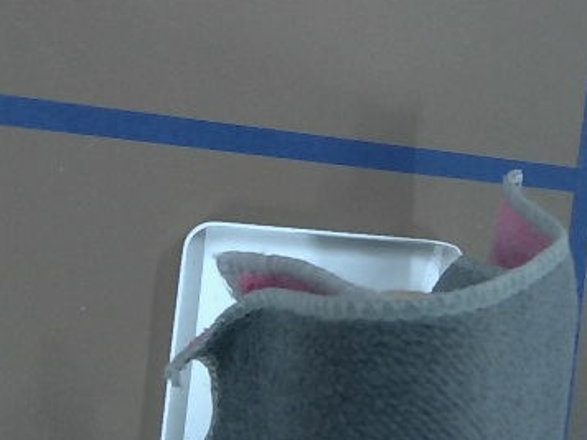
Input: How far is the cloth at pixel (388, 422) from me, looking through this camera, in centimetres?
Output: 15.7
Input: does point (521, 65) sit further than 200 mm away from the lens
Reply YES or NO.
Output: YES.
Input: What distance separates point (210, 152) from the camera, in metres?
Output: 0.274
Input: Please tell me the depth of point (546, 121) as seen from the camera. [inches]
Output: 11.9
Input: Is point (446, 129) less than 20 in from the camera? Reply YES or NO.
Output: YES.
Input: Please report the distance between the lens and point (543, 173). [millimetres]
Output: 303
